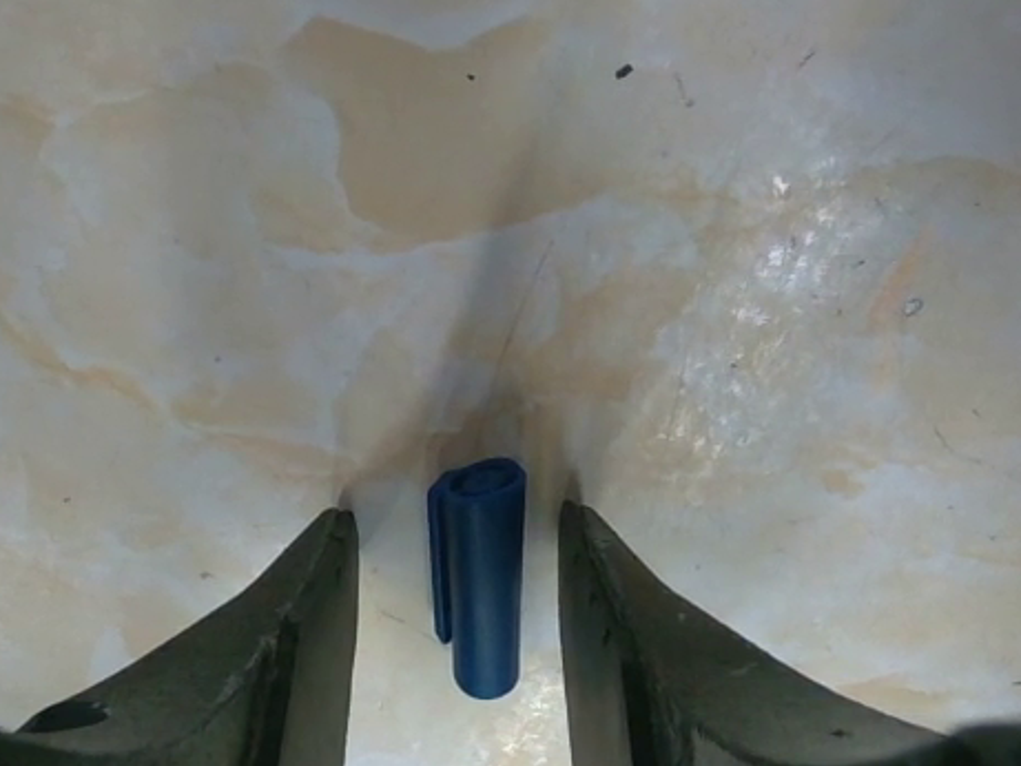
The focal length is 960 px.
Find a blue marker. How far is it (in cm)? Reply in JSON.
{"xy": [477, 497], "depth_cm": 13.9}
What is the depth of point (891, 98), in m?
0.118
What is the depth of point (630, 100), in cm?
12.0
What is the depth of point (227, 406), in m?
0.143
